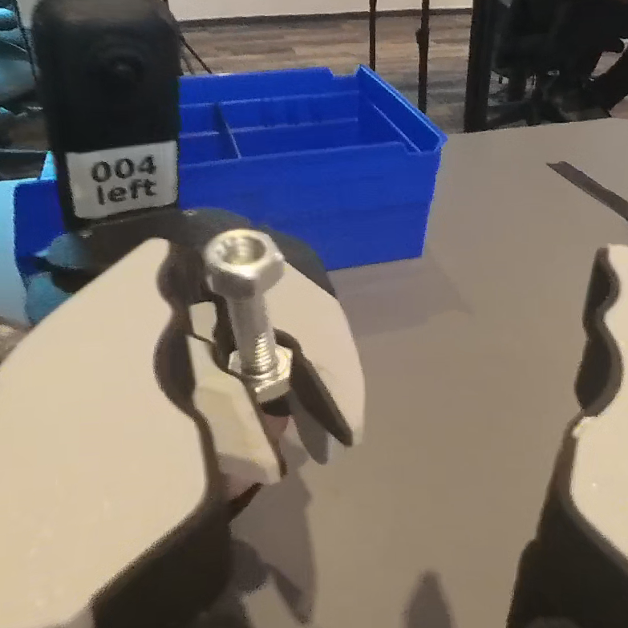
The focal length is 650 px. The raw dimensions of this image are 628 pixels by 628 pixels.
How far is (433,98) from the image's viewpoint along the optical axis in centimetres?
334.5

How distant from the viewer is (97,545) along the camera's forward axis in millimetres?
71

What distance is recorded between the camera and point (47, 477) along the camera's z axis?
0.079 m

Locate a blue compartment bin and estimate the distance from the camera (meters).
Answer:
[312,176], 0.437 meters

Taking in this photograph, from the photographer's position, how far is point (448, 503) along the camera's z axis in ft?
1.042

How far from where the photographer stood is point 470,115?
4.429 feet

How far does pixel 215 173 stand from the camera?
420 millimetres

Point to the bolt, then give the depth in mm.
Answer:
(247, 309), 158 mm
